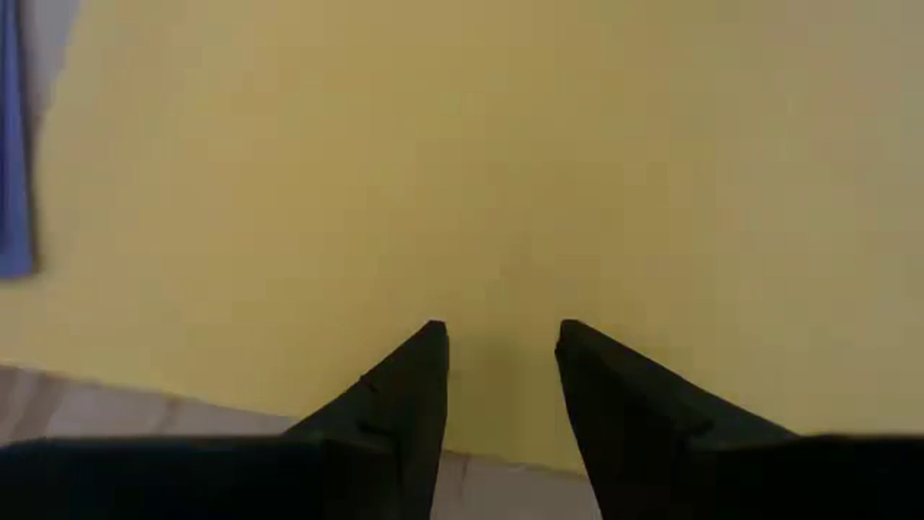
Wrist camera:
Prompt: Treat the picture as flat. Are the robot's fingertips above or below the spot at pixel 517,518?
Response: above

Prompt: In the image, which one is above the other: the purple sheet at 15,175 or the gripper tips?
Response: the purple sheet at 15,175

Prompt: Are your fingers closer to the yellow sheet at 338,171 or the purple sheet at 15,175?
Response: the yellow sheet

